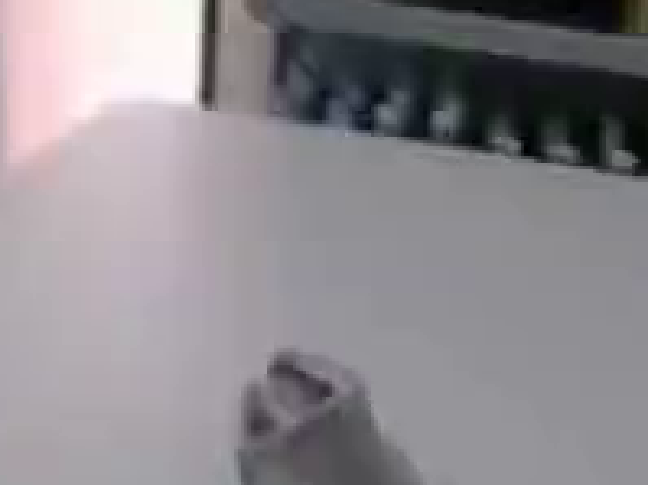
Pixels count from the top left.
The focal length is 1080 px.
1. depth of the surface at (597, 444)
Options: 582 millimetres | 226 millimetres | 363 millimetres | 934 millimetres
363 millimetres
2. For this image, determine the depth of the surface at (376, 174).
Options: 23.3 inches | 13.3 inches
23.3 inches
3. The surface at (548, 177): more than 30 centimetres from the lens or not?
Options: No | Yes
Yes
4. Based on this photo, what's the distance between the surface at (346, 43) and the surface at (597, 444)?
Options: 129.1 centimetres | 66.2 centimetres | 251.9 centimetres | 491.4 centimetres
129.1 centimetres
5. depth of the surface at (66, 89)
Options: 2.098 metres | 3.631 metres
2.098 metres
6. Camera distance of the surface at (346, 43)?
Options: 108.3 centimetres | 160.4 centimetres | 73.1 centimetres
160.4 centimetres
